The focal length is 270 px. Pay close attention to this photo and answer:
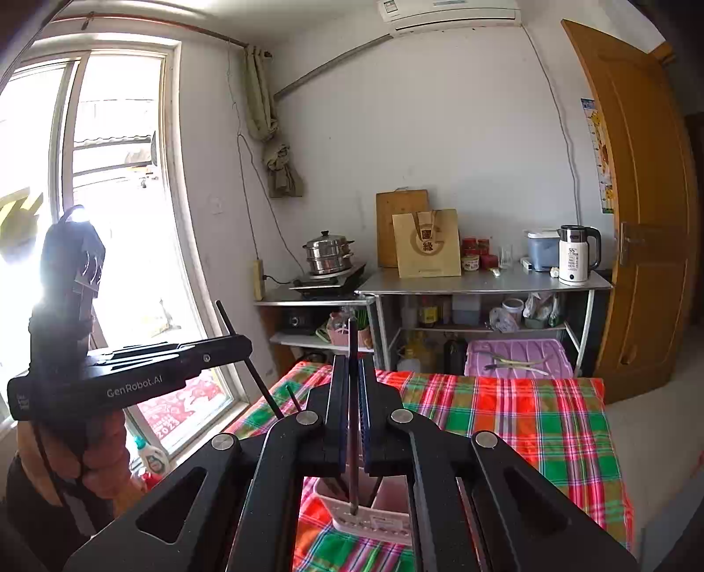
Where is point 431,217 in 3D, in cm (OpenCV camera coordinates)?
(37.9, -36.0, 118.0)

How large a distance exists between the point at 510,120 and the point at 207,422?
2.43 m

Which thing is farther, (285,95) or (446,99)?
(285,95)

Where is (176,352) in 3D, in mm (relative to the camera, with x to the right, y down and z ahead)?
(-99, 33, 130)

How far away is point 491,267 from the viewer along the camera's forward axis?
126.0 centimetres

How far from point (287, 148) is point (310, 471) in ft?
6.11

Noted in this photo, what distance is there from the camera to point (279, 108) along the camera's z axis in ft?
5.00

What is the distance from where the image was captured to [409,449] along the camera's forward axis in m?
0.07

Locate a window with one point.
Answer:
(110, 211)

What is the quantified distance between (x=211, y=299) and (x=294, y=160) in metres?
1.05

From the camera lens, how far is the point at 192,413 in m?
1.50

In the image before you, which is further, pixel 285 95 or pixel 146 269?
pixel 146 269

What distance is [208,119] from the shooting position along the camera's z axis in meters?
1.11

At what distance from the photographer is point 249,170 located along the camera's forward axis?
1.42 metres

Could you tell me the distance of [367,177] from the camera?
1512 millimetres

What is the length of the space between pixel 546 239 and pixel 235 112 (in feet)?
6.02

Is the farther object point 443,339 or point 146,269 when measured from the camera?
point 146,269

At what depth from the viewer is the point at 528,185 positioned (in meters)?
1.14
